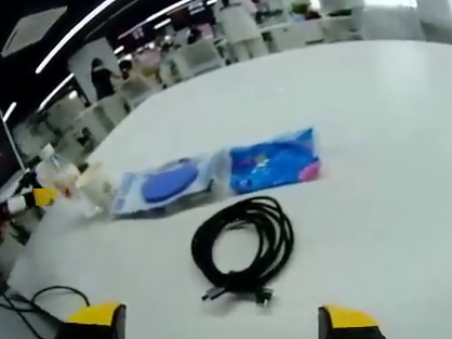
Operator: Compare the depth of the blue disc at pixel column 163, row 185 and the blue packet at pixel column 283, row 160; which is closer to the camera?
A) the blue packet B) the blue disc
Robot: A
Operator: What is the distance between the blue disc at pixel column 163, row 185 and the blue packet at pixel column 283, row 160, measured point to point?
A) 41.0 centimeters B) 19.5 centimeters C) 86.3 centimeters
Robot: B
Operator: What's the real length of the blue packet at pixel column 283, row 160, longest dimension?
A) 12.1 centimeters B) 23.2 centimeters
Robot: A
